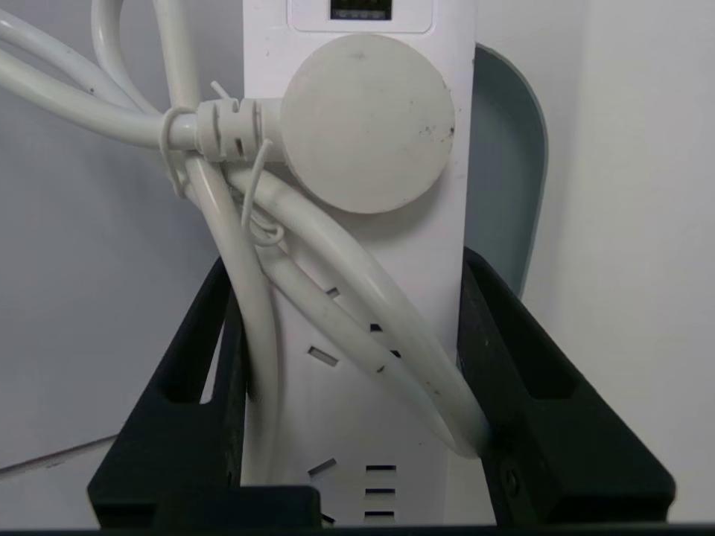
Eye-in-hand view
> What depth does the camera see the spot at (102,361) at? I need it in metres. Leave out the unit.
0.248
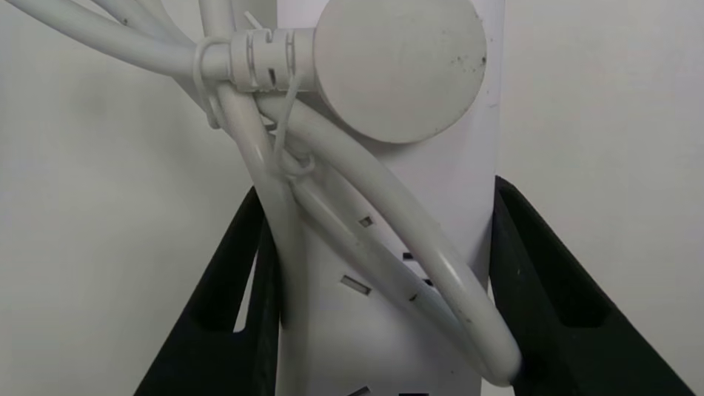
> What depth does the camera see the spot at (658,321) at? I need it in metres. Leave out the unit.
0.201
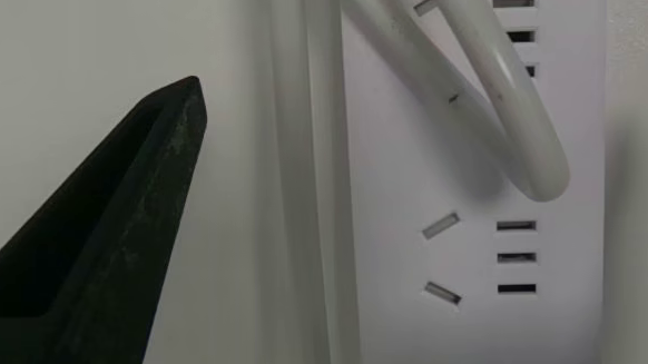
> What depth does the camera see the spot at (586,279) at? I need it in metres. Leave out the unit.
0.135
